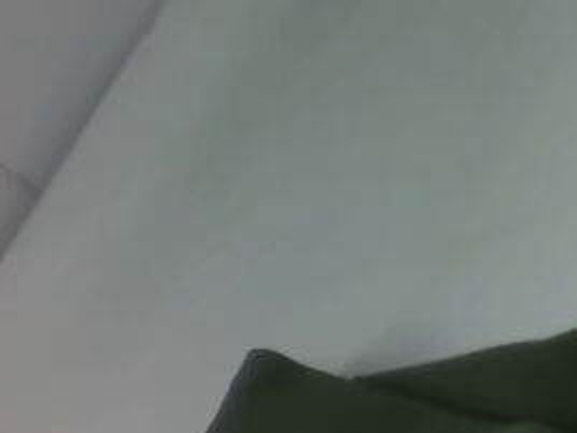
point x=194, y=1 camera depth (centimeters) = 117.8
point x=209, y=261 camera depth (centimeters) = 76.9
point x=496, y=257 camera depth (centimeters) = 54.3
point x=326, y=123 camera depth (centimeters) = 77.5
